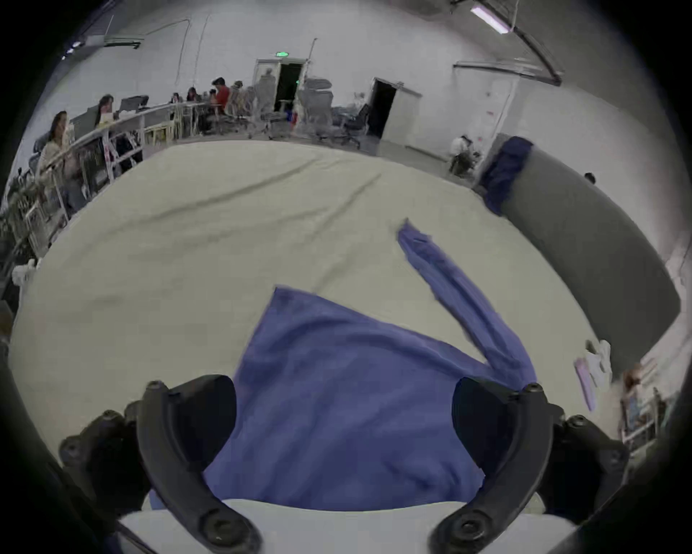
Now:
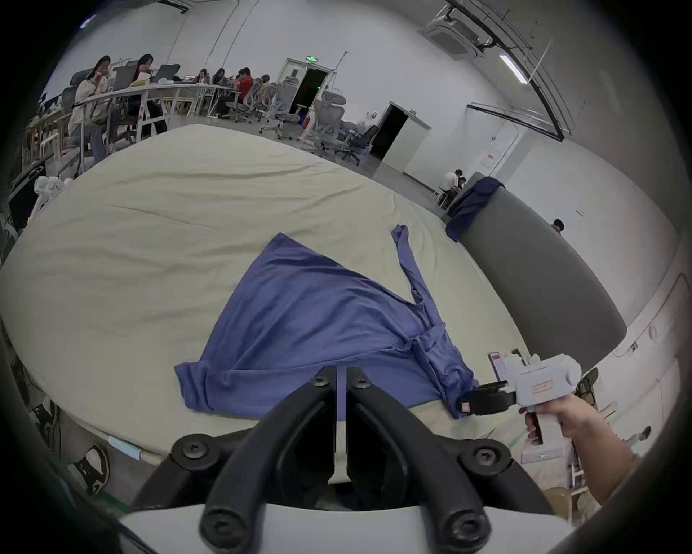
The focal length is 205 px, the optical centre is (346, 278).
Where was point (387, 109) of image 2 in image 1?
[374, 86]
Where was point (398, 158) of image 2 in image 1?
[397, 132]
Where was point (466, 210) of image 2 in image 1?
[501, 177]
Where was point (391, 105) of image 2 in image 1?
[377, 81]
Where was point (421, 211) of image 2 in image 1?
[450, 186]
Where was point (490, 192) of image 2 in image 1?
[523, 154]
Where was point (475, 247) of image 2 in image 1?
[522, 219]
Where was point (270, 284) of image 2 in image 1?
[313, 413]
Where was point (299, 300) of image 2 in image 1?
[370, 426]
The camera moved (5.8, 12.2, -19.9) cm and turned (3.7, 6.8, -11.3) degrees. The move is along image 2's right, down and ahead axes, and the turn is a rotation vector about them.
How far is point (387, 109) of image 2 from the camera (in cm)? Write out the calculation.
In image 1: (374, 86)
Lens distortion: too large to triangulate
Estimated depth ~ 510.4 cm
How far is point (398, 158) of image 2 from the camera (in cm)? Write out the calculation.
In image 1: (397, 132)
Lens distortion: too large to triangulate
Estimated depth ~ 639.2 cm
